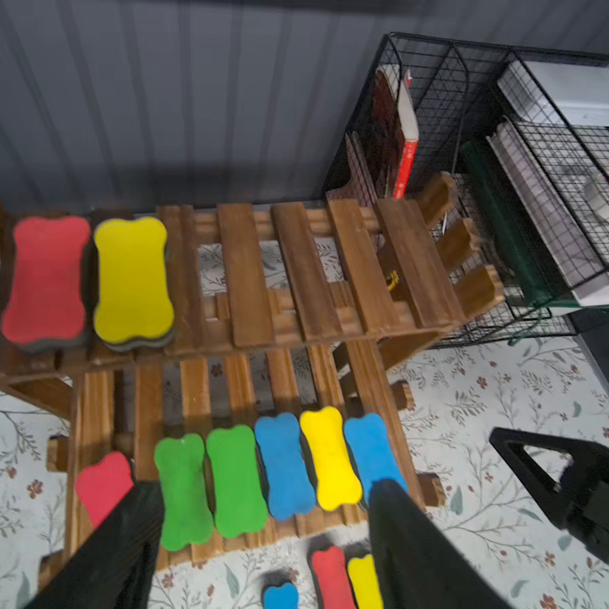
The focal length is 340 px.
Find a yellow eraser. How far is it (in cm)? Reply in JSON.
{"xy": [340, 489], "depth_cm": 26.9}
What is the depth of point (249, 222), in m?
0.234
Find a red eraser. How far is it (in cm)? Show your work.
Location: (45, 309)
Opposite edges: (12, 278), (80, 282)
Apparent span = sqrt((80 - 12)**2 + (282 - 278)**2) = 68 px
Physical span ~ 3.3 cm
Depth = focal length * physical span / apparent span = 340 * 3.3 / 68 = 16.5 cm
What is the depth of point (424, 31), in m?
0.418
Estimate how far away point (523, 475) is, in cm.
28.4
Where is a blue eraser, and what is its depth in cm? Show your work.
Location: (276, 430)
Opposite edges: (265, 470), (304, 462)
Apparent span = sqrt((304 - 265)**2 + (470 - 462)**2) = 40 px
Physical span ~ 3.2 cm
Depth = focal length * physical span / apparent span = 340 * 3.2 / 40 = 27.2 cm
